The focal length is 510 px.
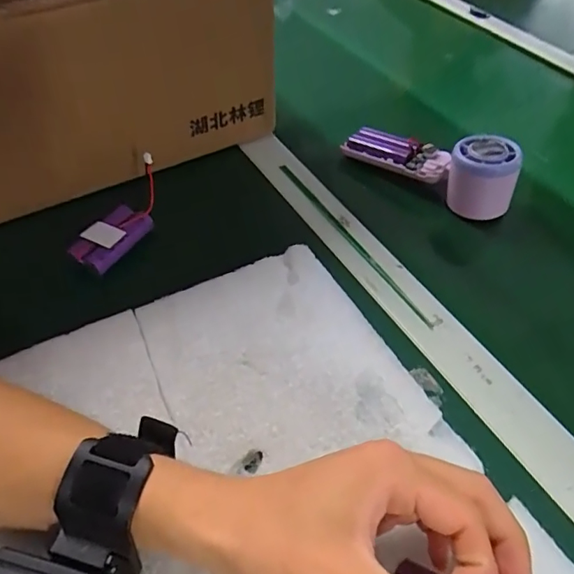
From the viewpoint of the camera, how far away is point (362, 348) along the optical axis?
0.339 metres

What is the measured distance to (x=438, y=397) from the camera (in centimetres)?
33.0

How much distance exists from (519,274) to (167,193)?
1.162 ft

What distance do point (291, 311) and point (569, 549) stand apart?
0.213 metres

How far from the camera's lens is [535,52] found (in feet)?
2.285

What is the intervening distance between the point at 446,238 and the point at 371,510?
354mm

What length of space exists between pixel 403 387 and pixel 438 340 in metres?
0.057

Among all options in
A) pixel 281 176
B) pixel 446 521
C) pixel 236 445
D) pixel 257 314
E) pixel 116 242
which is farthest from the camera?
pixel 281 176

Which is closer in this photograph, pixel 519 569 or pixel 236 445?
pixel 519 569

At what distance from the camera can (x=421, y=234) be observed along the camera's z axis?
1.713 feet

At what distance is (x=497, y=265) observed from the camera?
1.636 ft

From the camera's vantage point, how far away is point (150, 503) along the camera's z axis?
0.706 ft

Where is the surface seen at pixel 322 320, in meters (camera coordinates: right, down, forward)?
(0.025, 0.024, 0.357)

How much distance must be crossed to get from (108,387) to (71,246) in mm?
133

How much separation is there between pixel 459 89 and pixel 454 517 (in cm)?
116.5

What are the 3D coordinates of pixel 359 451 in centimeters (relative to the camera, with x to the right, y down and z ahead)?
(3.1, 7.0, 21.4)

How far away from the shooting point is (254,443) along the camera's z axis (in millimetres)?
295

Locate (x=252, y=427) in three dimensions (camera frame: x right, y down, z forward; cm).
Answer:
(-2.1, 8.3, 30.1)

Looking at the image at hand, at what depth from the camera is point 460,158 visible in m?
0.426

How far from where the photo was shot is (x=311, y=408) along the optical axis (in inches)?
12.25

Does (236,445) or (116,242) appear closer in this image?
(236,445)

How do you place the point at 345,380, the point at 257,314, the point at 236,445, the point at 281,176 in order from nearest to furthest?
the point at 236,445 → the point at 345,380 → the point at 257,314 → the point at 281,176

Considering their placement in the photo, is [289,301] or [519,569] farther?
[289,301]
